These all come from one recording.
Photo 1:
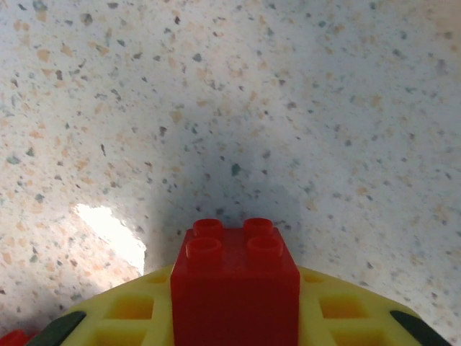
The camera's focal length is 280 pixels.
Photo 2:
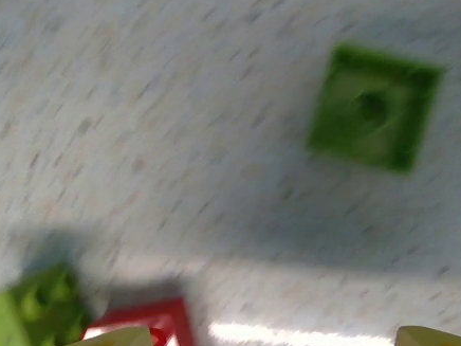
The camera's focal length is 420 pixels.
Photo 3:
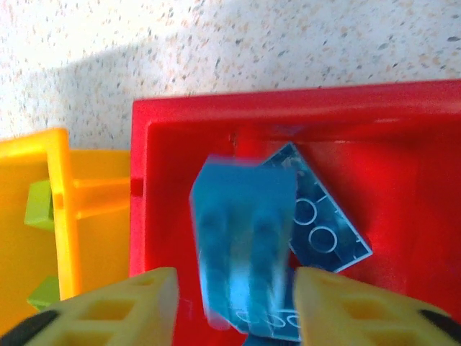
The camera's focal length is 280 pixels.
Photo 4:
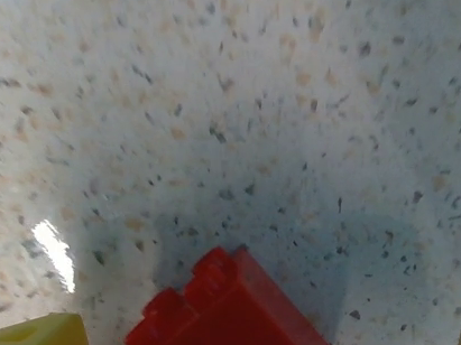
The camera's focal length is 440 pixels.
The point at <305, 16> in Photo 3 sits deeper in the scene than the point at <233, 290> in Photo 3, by 2.3 in.
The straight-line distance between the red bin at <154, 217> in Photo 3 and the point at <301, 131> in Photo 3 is 2.8 in.
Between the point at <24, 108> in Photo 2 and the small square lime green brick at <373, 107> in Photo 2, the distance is 4.9 in.
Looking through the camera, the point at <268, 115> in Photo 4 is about 4.4 in away.
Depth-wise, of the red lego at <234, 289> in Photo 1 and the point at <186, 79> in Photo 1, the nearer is the red lego at <234, 289> in Photo 1.
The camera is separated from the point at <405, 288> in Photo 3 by 5.4 in.
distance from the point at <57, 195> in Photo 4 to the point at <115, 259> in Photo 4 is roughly 0.9 in
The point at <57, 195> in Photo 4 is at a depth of 4.6 in.
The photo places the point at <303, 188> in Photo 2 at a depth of 5.5 in.
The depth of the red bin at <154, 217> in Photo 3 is 4.5 in.
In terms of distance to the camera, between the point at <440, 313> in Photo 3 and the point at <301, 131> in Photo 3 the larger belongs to the point at <301, 131> in Photo 3.
